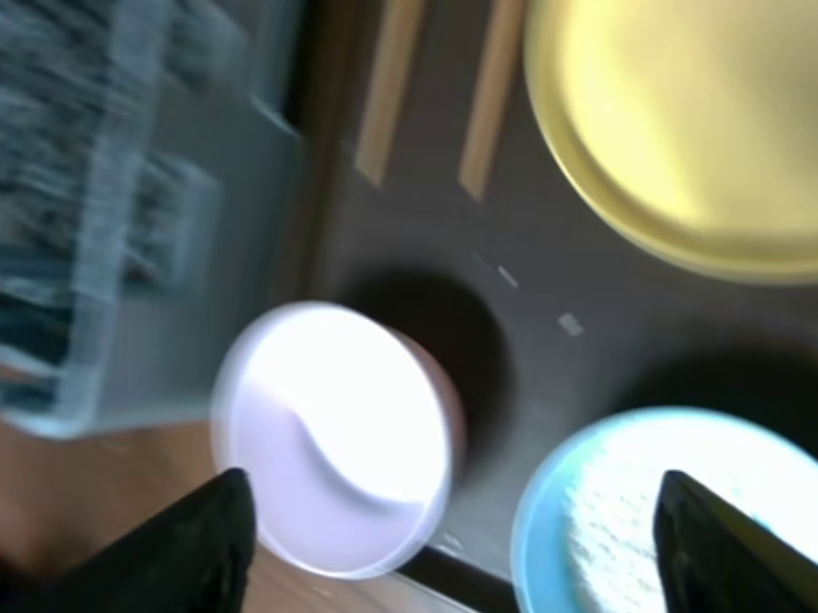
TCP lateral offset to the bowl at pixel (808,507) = 128 millimeters right
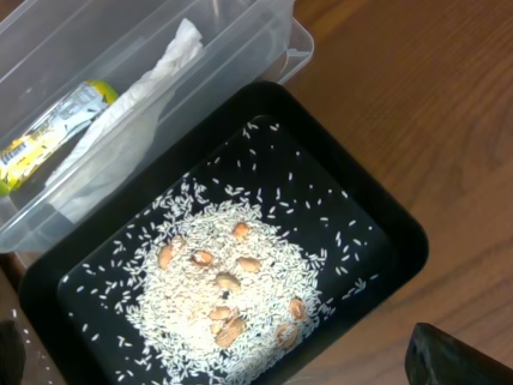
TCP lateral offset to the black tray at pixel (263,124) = 44 millimeters right
